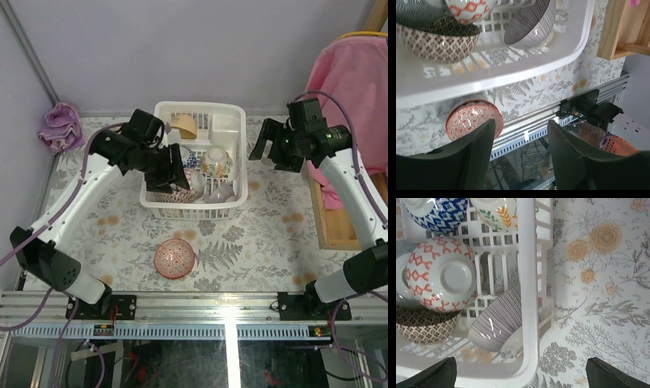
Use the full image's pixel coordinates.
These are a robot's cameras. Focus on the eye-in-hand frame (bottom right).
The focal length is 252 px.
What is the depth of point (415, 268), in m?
0.345
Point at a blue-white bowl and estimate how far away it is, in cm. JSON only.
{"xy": [440, 198], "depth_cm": 36.6}
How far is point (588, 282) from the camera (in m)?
0.362
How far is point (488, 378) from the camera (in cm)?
29.5
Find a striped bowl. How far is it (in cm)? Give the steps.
Position in the image: (501, 323)
Edges: (487, 307), (515, 331)
Span in pixels = √((515 − 487)² + (331 − 307)²) = 37 px
Actual span ≈ 4.5 cm
Distance = focal length × actual span ÷ span in pixels = 252 × 4.5 ÷ 37 = 30.6 cm
